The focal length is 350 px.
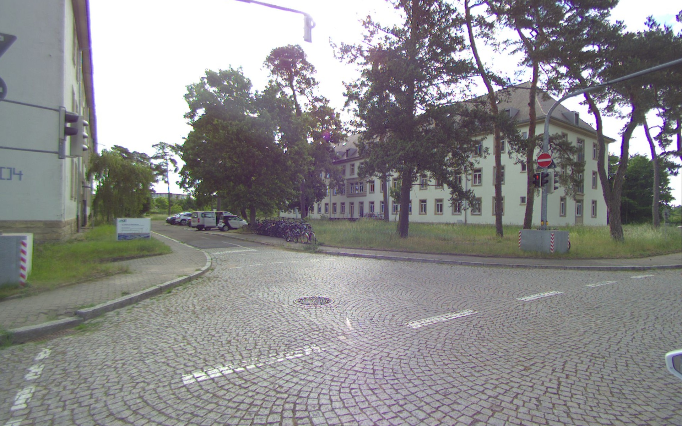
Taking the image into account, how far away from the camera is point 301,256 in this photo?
41.7ft

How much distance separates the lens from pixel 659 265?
40.8 feet

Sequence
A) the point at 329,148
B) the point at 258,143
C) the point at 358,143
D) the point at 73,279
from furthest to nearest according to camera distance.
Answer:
1. the point at 329,148
2. the point at 258,143
3. the point at 358,143
4. the point at 73,279

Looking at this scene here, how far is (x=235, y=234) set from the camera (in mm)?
24485

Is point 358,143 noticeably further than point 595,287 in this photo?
Yes

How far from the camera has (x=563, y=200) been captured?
40.0 m

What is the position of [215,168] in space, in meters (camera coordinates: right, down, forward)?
(-9.43, -3.34, 25.67)

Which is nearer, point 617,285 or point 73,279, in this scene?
point 73,279

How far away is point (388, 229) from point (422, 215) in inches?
1177

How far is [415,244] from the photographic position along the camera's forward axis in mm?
15733

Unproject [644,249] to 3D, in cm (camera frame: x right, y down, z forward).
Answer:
(1377, 149, 1600)

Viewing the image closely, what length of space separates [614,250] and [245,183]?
958 inches

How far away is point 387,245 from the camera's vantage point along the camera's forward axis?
1576 centimetres

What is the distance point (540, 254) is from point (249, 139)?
2048cm

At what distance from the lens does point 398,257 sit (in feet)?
44.0

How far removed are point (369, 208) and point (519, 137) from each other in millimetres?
44130

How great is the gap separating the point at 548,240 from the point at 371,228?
11.0 meters

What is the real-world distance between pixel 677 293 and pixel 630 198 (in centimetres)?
8714

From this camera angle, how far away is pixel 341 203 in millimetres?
68939

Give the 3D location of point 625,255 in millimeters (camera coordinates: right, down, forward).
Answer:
(11681, 1590, 14489)

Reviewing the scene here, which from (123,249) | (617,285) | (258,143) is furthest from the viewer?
(258,143)

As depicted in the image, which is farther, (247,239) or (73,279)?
(247,239)

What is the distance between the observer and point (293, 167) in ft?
91.7
